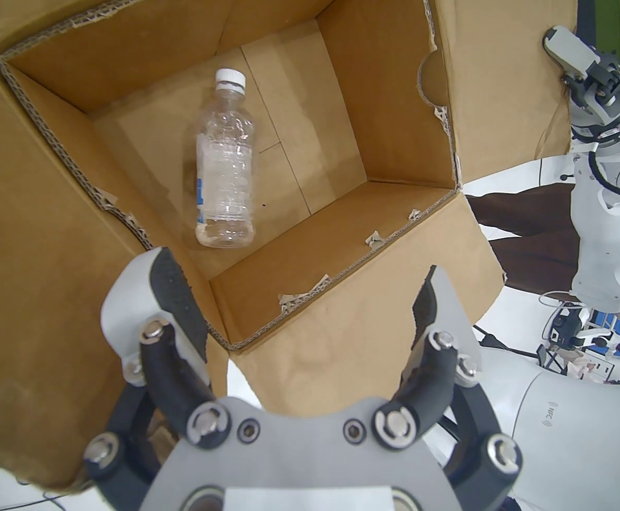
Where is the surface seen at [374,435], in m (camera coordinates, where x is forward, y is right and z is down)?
(0.057, 0.015, 0.042)

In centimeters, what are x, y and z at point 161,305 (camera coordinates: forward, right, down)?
(9.1, -5.6, 1.9)

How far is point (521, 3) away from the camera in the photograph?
0.641 ft

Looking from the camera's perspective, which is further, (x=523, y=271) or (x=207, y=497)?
(x=523, y=271)

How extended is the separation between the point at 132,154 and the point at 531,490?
705 millimetres

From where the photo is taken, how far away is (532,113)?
9.96 inches

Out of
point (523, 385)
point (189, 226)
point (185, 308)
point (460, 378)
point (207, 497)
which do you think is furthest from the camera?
point (523, 385)

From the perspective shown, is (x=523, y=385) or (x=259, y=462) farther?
(x=523, y=385)

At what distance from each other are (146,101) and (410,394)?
33.9 centimetres

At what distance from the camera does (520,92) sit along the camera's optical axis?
0.238 meters

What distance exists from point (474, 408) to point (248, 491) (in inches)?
2.66

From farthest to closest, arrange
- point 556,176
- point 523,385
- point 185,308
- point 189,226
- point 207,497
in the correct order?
point 556,176
point 523,385
point 189,226
point 185,308
point 207,497

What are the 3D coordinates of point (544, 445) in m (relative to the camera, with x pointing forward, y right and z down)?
(0.326, 0.336, 0.273)

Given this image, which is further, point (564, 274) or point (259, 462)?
point (564, 274)

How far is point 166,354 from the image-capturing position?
0.251 feet

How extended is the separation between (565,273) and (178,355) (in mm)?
969

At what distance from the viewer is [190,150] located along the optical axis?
281 millimetres

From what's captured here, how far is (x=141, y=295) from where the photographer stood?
0.293 ft

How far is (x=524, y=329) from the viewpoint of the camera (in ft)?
8.380

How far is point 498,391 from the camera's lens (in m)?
0.412

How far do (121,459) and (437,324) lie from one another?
10.6cm

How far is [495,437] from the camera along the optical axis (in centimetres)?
6.6

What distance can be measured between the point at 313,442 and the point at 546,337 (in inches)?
141.13
